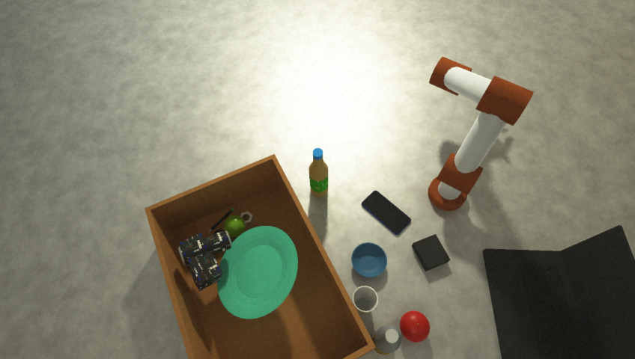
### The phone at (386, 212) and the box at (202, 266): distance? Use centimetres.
58 cm.

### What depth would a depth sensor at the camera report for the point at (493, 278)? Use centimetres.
108 cm.

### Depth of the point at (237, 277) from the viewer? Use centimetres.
103 cm.

